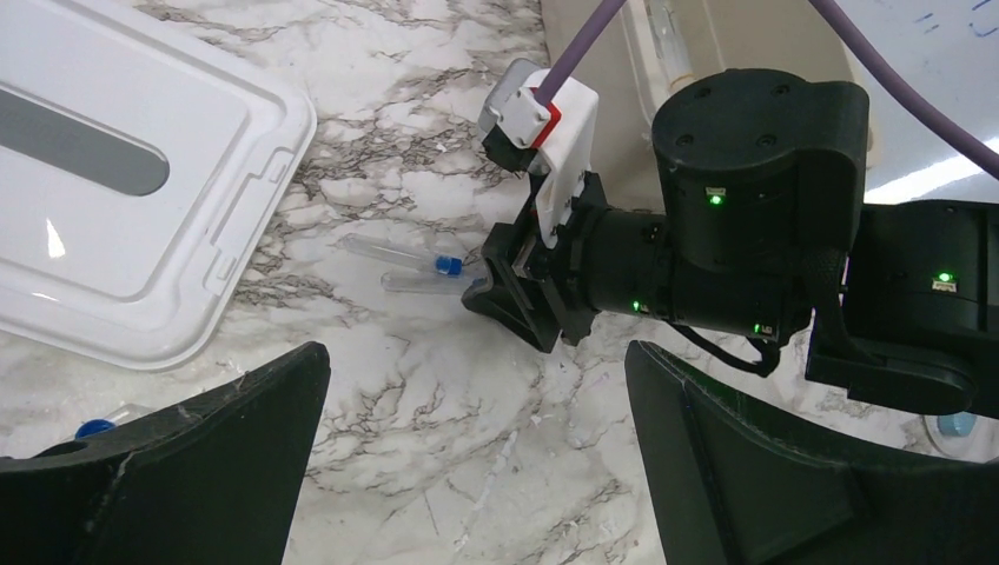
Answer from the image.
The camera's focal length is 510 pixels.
Q: Suppose a half-photo thumbnail must include the white lid at (137, 108). Which half, right or left, should it show?
1. right
2. left
A: 2
Q: After mirroring the image horizontally, which of the two has the smaller x coordinate, the white lid at (137, 108) or the small blue cap at (449, 264)?
1. the small blue cap
2. the white lid
A: 1
Q: Viewing this photo on a small screen that starts at the top and scrolls down, which of the small blue cap at (449, 264) or the white lid at (137, 108) comes into view first?
1. the white lid
2. the small blue cap
A: 1
